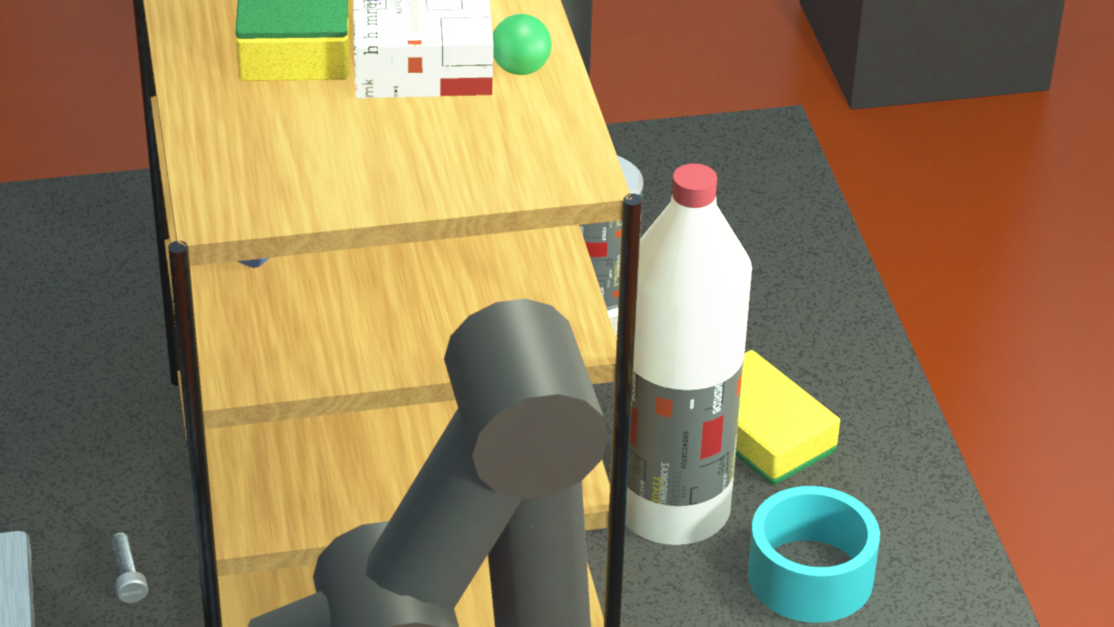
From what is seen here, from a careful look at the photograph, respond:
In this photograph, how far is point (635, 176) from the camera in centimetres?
205.8

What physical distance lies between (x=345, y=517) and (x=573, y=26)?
0.517 meters

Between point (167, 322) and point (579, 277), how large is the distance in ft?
1.416

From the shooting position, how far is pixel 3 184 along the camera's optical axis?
227.3 cm

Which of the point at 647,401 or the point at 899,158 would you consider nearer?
the point at 647,401

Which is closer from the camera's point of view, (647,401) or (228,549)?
(228,549)

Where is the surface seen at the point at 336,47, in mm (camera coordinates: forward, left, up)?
(1666, 142, 171)

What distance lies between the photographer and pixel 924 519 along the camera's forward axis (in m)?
1.973

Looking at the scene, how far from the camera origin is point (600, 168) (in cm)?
161.6

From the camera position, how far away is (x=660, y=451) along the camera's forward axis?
1.890m

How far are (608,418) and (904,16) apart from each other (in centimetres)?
153.6

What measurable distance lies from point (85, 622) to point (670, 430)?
17.48 inches

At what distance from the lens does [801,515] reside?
76.22 inches

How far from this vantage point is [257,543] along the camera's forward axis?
173.1cm

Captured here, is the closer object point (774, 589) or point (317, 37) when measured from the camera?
point (317, 37)

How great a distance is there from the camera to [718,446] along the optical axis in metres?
1.896

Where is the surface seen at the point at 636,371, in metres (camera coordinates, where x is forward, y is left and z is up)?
(1.859, -0.057, -0.041)
